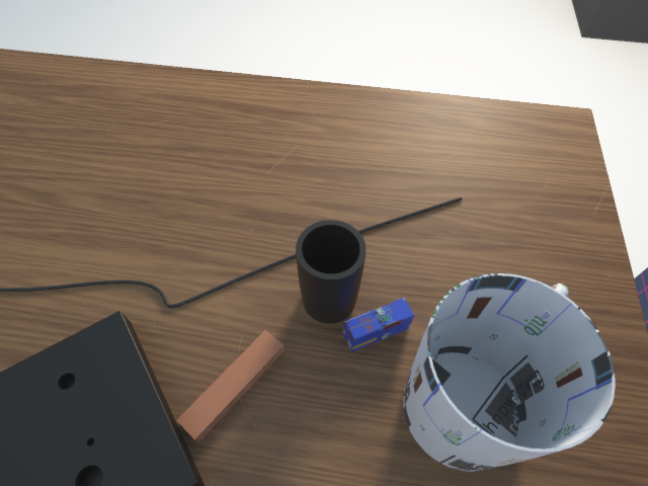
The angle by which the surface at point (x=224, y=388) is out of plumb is 90°.
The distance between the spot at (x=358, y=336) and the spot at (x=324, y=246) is 0.073 m.
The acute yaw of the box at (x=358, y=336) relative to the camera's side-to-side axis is 23°.
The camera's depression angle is 57°.
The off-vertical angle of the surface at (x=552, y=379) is 3°.
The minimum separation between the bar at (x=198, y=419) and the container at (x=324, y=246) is 0.034 m.
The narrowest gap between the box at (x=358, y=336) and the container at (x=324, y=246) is 0.010 m.
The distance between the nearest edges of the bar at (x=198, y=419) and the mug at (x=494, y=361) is 0.097 m.
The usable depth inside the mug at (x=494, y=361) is 0.117 m.
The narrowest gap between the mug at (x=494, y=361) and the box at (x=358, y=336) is 0.026 m.
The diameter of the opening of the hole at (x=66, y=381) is 0.012 m.
